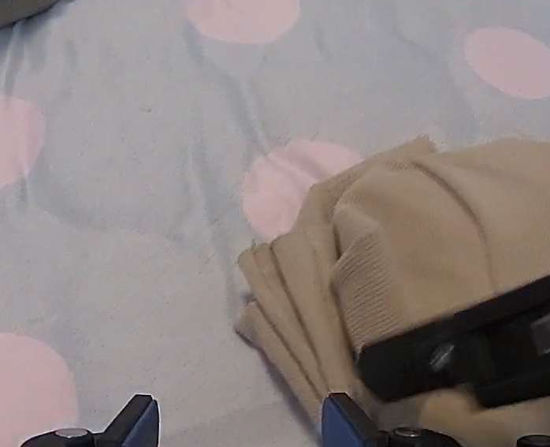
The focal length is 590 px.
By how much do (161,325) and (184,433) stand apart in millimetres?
50

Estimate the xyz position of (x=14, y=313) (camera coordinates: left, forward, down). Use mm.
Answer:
(121, 253, 41)

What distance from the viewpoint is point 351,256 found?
21.6 centimetres

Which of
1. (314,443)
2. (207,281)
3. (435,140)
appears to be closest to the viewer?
(314,443)

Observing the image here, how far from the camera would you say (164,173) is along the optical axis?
0.295 meters

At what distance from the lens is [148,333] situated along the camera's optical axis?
252mm

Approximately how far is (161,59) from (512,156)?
0.676 feet

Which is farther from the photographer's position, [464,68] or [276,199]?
[464,68]

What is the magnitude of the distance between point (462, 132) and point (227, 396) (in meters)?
0.197

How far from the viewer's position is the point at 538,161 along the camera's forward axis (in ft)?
0.847

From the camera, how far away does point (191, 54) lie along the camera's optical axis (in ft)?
1.117

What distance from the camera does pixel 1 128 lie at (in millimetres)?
306

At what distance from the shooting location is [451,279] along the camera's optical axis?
0.221 meters

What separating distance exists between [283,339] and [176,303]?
0.059 m

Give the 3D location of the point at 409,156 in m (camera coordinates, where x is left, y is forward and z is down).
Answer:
(-0.068, 0.292, -0.034)

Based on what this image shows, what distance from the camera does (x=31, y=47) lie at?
34.0cm

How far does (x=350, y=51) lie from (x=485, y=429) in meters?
0.252

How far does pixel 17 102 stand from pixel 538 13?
0.368 meters

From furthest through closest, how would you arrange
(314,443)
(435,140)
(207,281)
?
(435,140), (207,281), (314,443)

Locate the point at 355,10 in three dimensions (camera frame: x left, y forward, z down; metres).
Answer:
(-0.055, 0.371, -0.142)

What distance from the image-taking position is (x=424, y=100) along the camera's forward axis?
0.332 meters

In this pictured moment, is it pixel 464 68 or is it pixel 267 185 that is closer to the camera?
pixel 267 185
